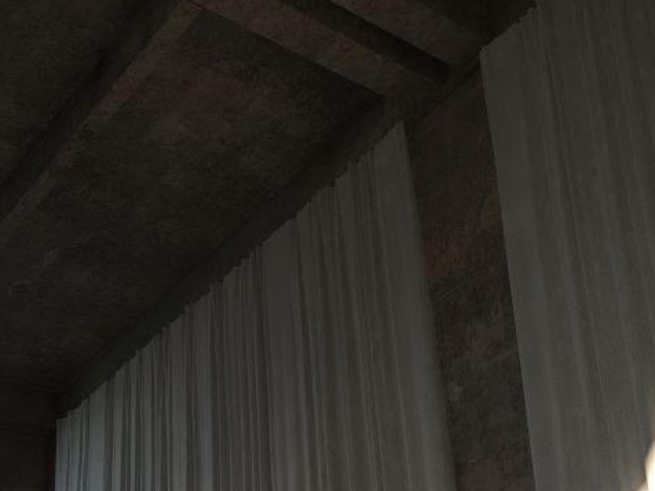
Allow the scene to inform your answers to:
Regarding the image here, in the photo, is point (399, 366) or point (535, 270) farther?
point (399, 366)

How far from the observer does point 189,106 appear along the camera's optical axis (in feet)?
42.2

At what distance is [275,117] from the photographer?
42.9 ft

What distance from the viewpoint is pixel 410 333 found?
35.9ft

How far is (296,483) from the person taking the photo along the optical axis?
11.7m

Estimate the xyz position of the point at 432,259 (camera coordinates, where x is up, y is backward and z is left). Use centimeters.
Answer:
(-13, -1130, -97)

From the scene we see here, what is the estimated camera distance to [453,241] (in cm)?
1113

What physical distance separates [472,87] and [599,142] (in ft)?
7.21

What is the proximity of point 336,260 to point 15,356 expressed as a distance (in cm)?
646

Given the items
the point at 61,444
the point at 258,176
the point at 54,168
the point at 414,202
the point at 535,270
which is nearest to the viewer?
the point at 535,270

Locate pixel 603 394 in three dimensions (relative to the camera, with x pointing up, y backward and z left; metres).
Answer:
(-1.07, -8.73, -2.02)

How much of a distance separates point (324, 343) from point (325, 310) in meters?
0.38

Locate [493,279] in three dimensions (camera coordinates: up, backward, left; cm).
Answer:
(-29, -1049, -143)

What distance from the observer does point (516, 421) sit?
31.7 feet

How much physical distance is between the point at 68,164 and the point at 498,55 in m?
4.47

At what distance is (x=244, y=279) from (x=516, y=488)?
520cm

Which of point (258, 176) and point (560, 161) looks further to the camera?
point (258, 176)

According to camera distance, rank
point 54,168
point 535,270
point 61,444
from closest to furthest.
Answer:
1. point 535,270
2. point 54,168
3. point 61,444

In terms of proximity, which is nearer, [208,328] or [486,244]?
[486,244]

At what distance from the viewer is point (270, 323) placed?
42.8ft

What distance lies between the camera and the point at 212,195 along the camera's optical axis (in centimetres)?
1410

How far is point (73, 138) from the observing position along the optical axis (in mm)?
12344

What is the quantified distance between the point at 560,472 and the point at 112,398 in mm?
8359
